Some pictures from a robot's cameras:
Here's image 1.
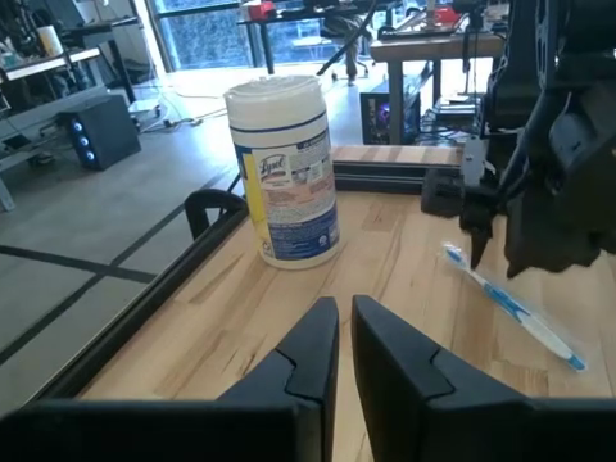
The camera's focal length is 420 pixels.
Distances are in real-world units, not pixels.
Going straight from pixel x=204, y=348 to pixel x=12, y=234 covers 2869 mm.
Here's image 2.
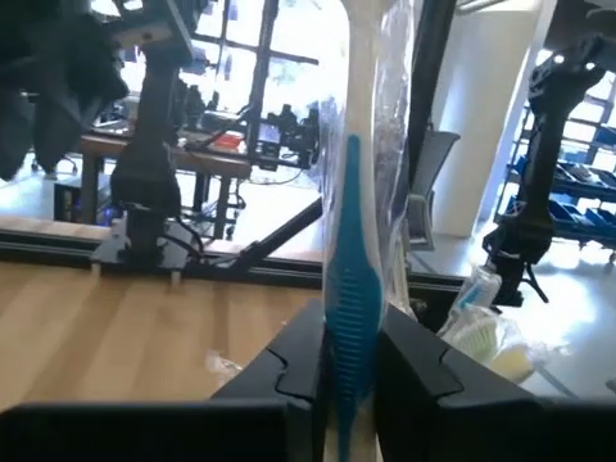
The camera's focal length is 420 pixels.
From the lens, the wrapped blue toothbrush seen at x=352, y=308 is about 82 mm away.
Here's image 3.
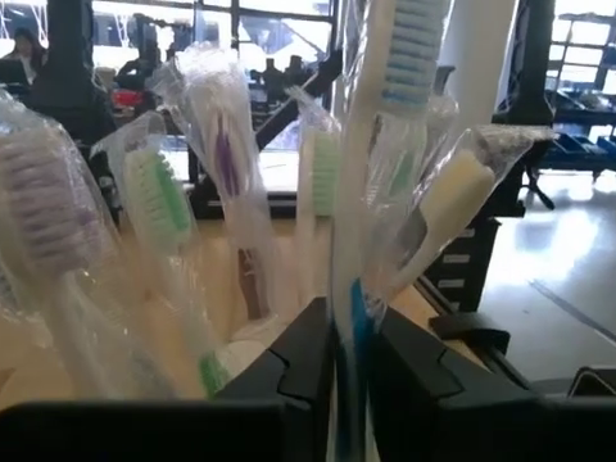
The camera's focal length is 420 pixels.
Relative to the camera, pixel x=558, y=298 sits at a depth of 2177 mm.
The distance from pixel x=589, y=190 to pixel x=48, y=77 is 5102 mm.
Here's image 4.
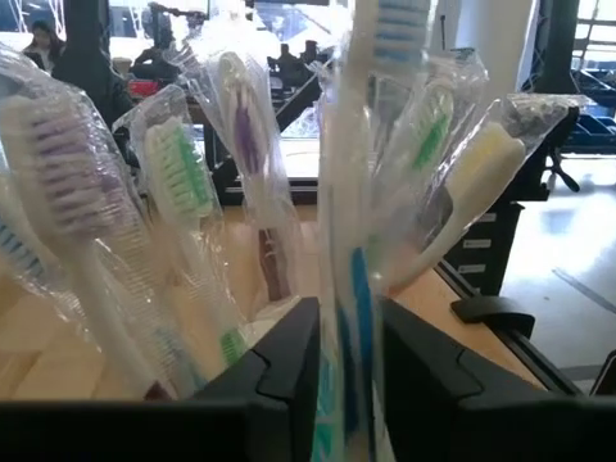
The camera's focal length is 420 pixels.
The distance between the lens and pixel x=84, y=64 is 470 mm.
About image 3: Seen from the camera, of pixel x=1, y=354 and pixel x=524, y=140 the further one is pixel x=1, y=354.
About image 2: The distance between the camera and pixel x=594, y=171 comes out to 4287 mm.
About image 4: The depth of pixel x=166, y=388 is 105 mm.
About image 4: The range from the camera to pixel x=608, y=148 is 3906 mm.
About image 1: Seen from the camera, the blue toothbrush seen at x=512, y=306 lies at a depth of 402 mm.
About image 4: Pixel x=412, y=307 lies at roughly 342 mm from the camera.
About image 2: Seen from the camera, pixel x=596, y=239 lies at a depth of 4218 mm.
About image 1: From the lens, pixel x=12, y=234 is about 2653 mm away.
